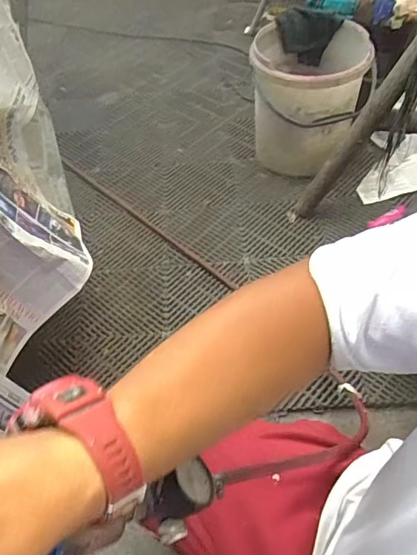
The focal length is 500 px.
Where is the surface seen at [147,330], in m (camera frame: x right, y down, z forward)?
(-0.138, 0.119, 1.112)

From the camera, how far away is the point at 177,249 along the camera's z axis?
49.84 inches

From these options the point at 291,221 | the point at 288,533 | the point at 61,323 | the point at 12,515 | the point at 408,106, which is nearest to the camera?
the point at 12,515

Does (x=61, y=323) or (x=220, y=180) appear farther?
(x=220, y=180)

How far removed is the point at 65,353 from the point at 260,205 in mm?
636

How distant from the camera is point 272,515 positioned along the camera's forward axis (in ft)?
1.823

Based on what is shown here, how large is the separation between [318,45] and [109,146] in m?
0.648

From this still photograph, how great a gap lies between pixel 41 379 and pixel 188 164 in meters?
0.753

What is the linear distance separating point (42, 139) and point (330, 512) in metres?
0.946

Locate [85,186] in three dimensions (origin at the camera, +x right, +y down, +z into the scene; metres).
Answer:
(-0.349, -0.259, 1.421)

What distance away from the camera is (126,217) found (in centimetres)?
134.9

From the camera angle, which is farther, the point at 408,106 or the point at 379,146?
the point at 379,146

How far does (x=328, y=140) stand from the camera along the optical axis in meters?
1.297

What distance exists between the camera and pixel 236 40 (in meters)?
1.958

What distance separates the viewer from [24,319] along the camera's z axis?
86.5 cm

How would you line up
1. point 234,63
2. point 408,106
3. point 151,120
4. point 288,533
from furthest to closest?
point 234,63 > point 151,120 > point 408,106 > point 288,533

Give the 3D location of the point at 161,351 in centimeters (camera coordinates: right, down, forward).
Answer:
(-3.0, 4.6, 30.8)

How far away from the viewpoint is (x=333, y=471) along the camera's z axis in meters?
0.586

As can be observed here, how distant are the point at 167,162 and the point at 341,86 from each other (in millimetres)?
531

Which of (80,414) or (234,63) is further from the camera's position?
(234,63)

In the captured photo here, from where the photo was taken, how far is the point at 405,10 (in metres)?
1.296

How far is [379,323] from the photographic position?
312 mm

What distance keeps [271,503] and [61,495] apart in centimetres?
41.6
